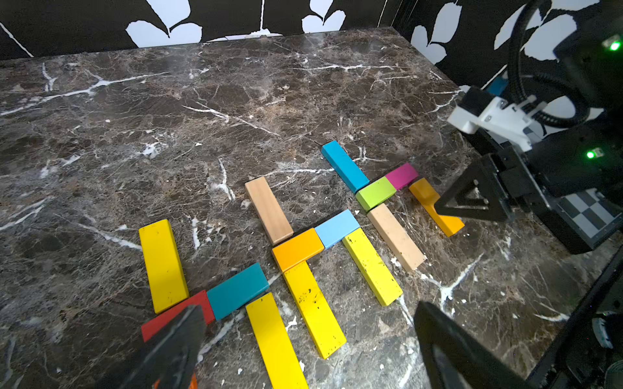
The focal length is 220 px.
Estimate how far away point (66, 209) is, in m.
0.256
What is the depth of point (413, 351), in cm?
25.0
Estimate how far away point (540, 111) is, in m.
0.226
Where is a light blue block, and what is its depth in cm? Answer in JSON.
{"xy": [332, 231], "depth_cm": 29.0}
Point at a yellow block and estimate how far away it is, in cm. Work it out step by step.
Pixel: (165, 274)
Opposite edges: (152, 224), (172, 305)
Size in pixels = √((172 − 152)² + (305 − 224)²) = 83 px
Physical size ≈ 8.9 cm
Depth = focal length × physical size / size in pixels = 220 × 8.9 / 83 = 23.6 cm
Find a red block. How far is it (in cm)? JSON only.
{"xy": [148, 327], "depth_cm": 20.5}
